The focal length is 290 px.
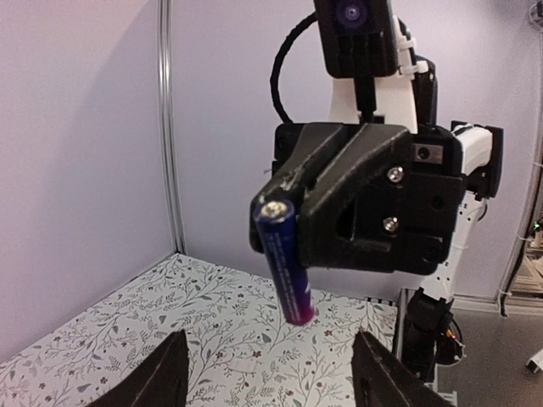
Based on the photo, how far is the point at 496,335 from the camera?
481mm

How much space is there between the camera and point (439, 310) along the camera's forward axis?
423mm

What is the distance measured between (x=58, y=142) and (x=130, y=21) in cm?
39.9

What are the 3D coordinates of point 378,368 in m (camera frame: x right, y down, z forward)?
(0.031, 0.047, 0.068)

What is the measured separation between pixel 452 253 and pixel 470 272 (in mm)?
306

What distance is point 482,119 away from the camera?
51.6 centimetres

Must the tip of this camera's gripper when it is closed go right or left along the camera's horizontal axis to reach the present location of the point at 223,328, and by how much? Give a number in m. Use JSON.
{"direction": "left", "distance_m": 0.103}

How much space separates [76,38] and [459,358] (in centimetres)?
112.5

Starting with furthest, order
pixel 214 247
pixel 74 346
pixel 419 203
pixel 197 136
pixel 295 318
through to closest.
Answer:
1. pixel 214 247
2. pixel 197 136
3. pixel 74 346
4. pixel 419 203
5. pixel 295 318

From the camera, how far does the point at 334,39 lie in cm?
11.9

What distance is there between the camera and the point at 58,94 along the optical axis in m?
0.520

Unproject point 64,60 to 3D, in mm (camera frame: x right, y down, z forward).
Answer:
(-483, -328, 509)

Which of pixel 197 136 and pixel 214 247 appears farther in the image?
pixel 214 247

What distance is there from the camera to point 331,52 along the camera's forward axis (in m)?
0.123

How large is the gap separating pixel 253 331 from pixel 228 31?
76.4 centimetres

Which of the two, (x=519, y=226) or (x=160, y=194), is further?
(x=160, y=194)

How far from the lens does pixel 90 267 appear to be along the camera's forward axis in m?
0.653

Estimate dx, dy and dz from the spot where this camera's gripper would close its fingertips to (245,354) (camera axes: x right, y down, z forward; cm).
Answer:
(-4.8, 25.9, 43.3)

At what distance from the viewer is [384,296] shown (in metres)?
0.731

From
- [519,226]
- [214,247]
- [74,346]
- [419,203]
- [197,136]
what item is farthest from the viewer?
[214,247]

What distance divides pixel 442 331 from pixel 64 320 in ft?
2.820

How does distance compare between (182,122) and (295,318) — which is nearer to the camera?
(295,318)

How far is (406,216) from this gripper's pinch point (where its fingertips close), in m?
0.081

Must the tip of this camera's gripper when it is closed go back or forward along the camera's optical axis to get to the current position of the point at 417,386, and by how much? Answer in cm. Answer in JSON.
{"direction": "back", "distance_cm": 3.7}

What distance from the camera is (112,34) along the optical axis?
2.008ft

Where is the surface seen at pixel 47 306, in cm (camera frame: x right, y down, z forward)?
(-53.8, 25.9, 52.6)

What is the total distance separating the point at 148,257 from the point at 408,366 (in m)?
0.780
